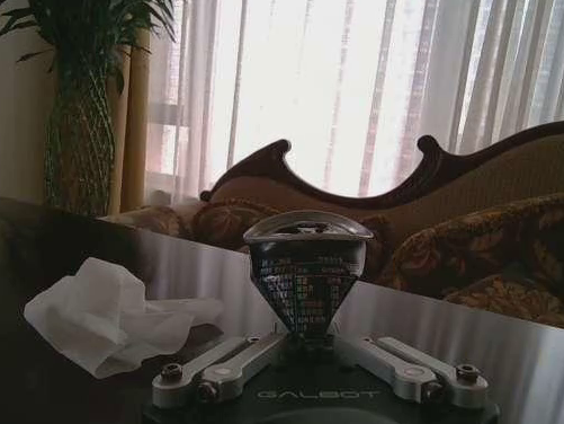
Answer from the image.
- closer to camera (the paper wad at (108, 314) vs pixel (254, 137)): The paper wad at (108, 314)
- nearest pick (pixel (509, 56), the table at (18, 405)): The table at (18, 405)
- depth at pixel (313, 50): 222 cm
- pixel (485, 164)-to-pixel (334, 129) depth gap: 77 cm
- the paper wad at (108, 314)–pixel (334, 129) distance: 209 cm
